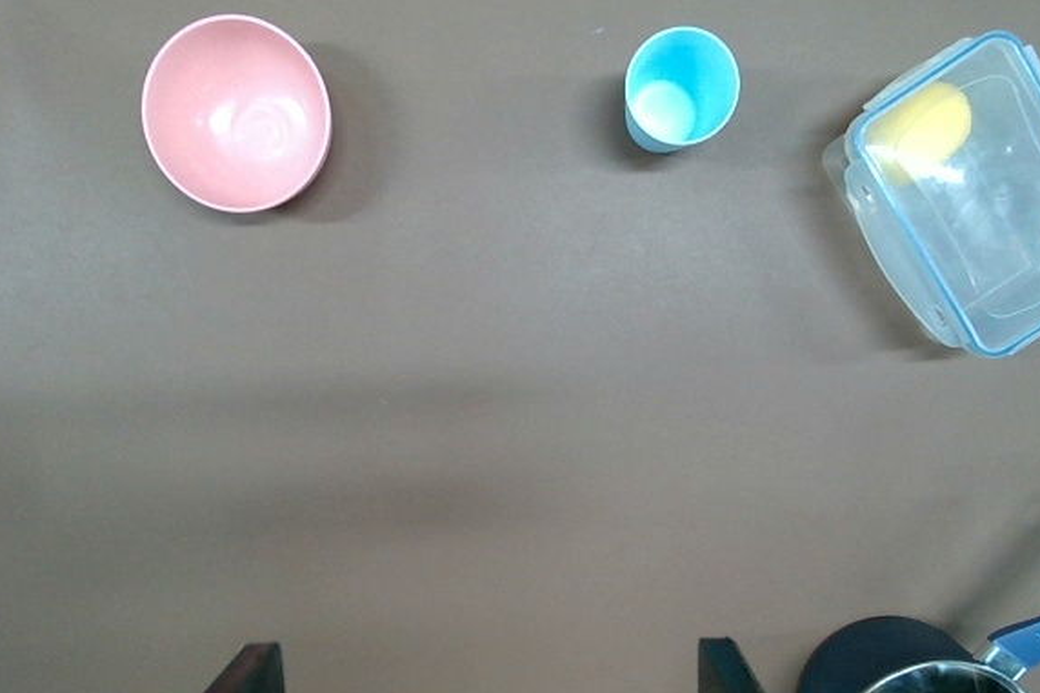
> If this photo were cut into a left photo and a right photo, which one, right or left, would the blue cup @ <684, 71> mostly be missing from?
left
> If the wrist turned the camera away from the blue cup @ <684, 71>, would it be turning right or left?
left
